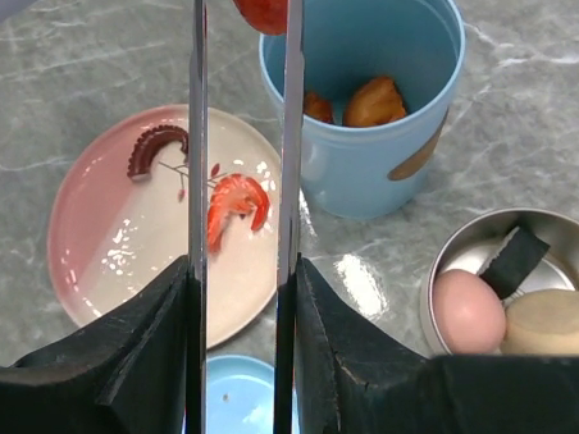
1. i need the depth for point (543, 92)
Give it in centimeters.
40.4
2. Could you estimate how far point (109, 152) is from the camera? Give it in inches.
16.9
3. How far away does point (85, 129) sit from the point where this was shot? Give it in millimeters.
452
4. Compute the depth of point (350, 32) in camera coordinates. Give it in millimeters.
327
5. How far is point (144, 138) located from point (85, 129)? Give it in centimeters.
7.7
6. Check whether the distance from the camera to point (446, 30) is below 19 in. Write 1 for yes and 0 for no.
1
